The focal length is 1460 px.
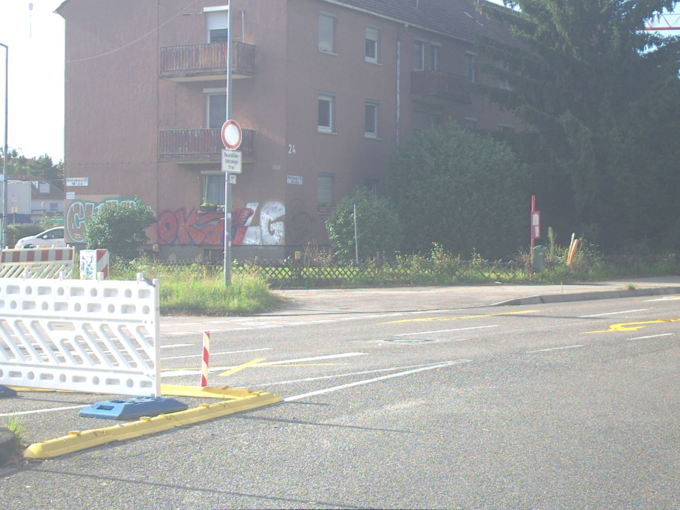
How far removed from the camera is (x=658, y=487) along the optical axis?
8804 millimetres

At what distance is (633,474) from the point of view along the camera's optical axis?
9286 millimetres

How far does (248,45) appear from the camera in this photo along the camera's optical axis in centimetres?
4780

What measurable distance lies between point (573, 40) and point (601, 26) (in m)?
1.24

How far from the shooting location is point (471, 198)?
161 feet

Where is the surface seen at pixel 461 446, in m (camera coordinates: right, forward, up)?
(0.87, 10.46, -1.36)

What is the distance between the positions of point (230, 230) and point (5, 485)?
41124 millimetres

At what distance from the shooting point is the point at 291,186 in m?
48.3

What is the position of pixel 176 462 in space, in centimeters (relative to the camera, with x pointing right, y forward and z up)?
(-106, 943, -134)

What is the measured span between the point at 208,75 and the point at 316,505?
41.2 metres

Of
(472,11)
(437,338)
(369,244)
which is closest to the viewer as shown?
(437,338)

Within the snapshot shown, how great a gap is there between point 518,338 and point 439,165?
2926cm

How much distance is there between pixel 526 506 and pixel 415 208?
4180 cm

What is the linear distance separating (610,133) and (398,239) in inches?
455

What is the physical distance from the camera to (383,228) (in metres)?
45.8

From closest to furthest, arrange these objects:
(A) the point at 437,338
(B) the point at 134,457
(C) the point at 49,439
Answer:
(B) the point at 134,457 < (C) the point at 49,439 < (A) the point at 437,338

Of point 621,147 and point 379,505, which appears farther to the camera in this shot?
point 621,147

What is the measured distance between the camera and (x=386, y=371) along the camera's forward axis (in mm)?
16017

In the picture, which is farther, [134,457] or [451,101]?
[451,101]

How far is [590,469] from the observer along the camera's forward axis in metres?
9.47

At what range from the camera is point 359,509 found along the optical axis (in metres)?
8.00

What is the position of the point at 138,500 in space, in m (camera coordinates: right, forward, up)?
(-1.12, 8.09, -1.35)

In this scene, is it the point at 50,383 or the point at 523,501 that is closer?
the point at 523,501
